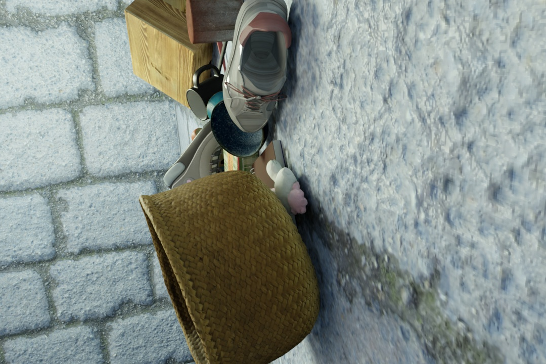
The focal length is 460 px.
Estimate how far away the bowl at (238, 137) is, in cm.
84.9
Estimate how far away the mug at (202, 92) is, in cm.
105.0
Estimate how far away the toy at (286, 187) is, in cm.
71.4
